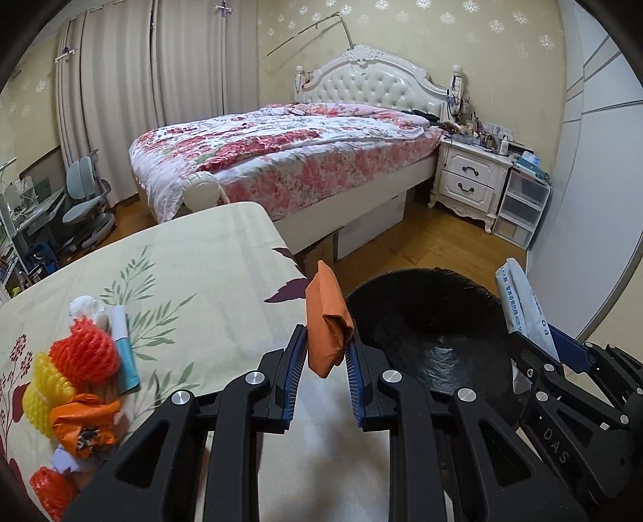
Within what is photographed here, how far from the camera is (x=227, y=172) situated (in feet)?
1.886

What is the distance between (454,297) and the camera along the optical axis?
34.0 centimetres

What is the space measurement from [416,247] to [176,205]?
122.8 centimetres

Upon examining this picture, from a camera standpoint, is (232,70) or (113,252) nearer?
(113,252)

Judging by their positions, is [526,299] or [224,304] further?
[224,304]

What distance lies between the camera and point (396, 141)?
1.064 m

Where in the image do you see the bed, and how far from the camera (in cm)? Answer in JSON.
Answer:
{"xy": [281, 152], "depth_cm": 69.1}

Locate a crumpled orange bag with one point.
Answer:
(86, 421)

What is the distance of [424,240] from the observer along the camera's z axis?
1411mm

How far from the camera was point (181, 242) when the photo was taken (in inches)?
11.20

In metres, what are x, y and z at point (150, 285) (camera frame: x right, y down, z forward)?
(-0.190, 0.017, 0.223)

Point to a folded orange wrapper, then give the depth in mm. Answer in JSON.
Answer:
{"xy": [326, 321], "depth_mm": 100}

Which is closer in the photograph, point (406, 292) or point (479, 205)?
point (406, 292)

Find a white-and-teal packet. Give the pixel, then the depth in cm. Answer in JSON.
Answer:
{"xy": [124, 353], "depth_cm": 14.8}

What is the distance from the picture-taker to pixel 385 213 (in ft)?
4.480

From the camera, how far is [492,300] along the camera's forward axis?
0.295 metres

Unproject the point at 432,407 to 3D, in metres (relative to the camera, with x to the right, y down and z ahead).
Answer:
(0.035, 0.044, 0.064)

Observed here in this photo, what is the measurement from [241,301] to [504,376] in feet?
1.086

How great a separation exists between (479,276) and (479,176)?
723mm

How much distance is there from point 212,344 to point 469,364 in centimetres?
34.2

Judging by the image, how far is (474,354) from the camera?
1.003 feet
